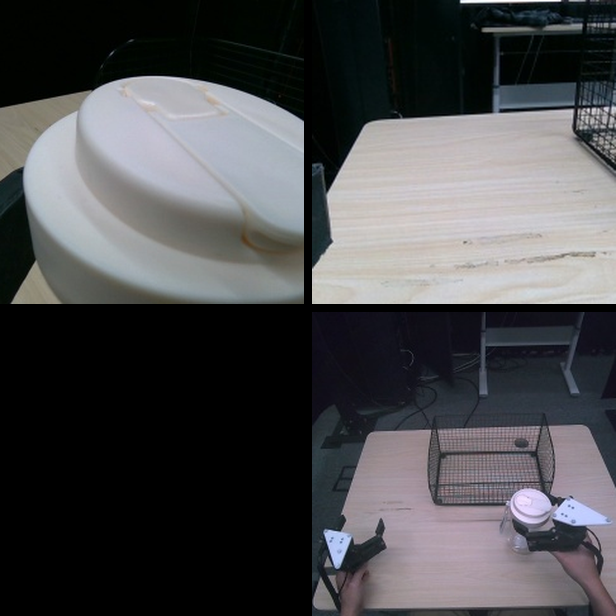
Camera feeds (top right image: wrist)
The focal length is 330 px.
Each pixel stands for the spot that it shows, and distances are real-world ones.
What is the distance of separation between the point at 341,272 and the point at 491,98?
6.297 ft

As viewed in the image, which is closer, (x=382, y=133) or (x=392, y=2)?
(x=382, y=133)

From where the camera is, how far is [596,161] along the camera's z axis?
36.0 centimetres

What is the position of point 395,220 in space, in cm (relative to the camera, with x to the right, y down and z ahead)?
(-5.5, 5.5, 26.6)

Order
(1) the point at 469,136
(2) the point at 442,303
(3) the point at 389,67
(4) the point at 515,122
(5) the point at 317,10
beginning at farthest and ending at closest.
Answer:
(3) the point at 389,67 > (5) the point at 317,10 > (4) the point at 515,122 > (1) the point at 469,136 > (2) the point at 442,303

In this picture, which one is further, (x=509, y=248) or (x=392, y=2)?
(x=392, y=2)

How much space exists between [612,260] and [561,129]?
264 millimetres

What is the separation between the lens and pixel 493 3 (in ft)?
5.906

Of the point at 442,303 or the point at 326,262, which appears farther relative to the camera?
the point at 326,262

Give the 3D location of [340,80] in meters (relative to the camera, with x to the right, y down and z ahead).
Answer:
(-0.553, -0.321, 1.474)

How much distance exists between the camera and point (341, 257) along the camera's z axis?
227mm

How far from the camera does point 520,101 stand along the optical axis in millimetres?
2099

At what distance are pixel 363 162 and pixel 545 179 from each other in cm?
19.9

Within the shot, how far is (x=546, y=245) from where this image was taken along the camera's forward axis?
0.234m

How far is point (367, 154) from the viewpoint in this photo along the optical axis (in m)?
0.393

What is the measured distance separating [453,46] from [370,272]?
1.513 m

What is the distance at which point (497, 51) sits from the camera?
184.5cm

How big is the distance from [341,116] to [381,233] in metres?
1.403

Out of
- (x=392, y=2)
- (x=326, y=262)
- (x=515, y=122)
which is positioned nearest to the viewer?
(x=326, y=262)

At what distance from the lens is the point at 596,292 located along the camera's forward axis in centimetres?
19.4

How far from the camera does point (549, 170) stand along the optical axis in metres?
0.344

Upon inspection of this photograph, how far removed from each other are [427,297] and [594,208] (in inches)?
6.24

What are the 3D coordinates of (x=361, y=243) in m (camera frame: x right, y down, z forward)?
(-0.075, 0.067, 0.240)
